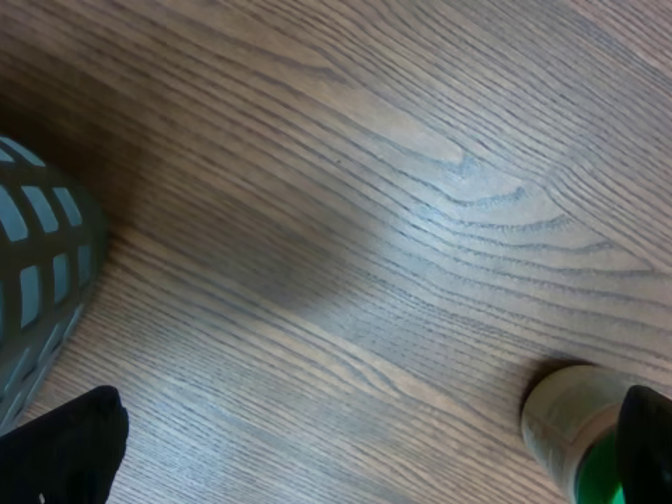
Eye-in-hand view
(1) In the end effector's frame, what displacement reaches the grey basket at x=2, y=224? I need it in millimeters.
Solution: left: 100, up: 22, forward: 51
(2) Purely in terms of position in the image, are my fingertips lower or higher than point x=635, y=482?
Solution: higher
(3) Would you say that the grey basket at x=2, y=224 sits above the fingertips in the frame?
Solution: yes
